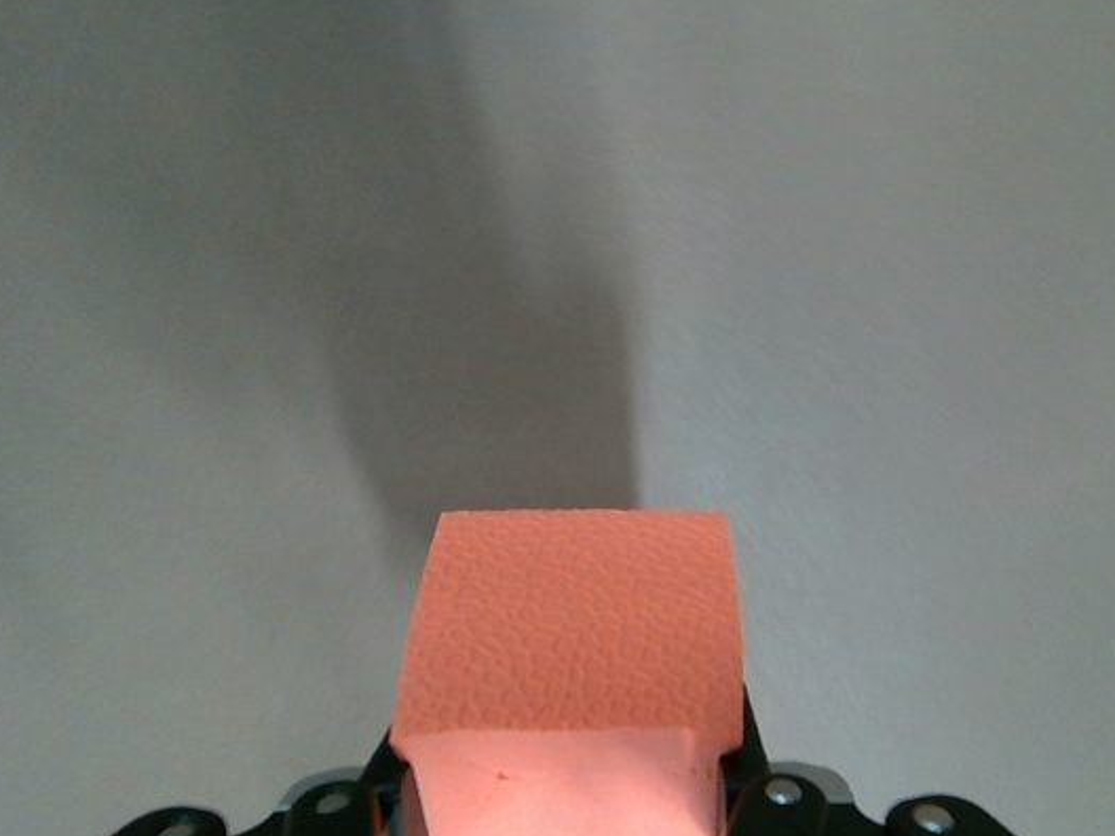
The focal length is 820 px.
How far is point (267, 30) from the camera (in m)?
0.205
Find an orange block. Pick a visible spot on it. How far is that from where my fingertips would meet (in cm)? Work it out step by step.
Where the fingertips would meet: at (578, 720), depth ≈ 16.4 cm
Orange block: at (573, 693), depth ≈ 12.9 cm
Forward = object depth - fingertip depth = 12.9 - 16.4 = -3.5 cm
Right of the fingertips ≈ 0.1 cm
Down from the fingertips ≈ -1.7 cm
Straight-line distance = √(forward² + right² + down²) = √((-3.5)² + 0.1² + (-1.7)²) = 3.9 cm
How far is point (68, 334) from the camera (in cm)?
21.8
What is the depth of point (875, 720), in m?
0.276
